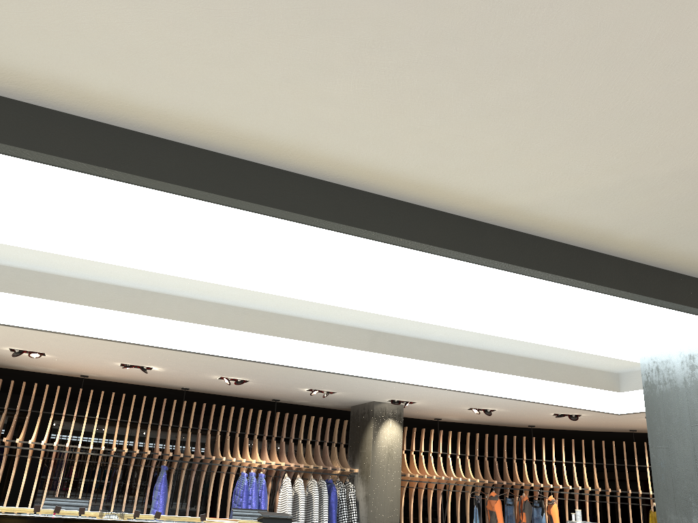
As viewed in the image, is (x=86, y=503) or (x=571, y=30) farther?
(x=86, y=503)

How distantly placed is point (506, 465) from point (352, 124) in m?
11.7

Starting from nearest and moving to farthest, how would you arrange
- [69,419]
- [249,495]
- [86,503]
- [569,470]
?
[86,503]
[249,495]
[69,419]
[569,470]

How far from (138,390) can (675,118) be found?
1298 centimetres

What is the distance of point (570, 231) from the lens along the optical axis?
3.80m

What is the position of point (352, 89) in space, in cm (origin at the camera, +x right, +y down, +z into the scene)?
(2, -70, 261)

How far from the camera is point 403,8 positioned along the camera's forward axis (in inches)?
84.9

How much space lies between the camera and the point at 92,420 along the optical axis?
1678cm

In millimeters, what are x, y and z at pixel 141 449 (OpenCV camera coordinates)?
(-5849, 5604, 17031)

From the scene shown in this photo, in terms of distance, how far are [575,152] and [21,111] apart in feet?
8.75

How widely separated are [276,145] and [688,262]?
296 centimetres

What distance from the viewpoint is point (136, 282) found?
5.45 meters

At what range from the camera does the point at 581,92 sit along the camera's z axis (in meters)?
2.52

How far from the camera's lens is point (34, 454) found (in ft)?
51.4

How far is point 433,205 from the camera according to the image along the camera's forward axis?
11.8ft

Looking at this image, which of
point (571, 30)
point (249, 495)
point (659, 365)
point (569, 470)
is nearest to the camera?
point (571, 30)

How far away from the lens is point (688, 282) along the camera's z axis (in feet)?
14.2

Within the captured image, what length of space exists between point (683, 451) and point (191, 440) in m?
15.1

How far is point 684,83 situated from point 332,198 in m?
1.77

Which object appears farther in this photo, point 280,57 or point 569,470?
point 569,470

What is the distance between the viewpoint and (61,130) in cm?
291

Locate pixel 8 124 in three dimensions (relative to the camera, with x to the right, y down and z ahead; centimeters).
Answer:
(-159, -59, 282)

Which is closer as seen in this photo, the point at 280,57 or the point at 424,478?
the point at 280,57
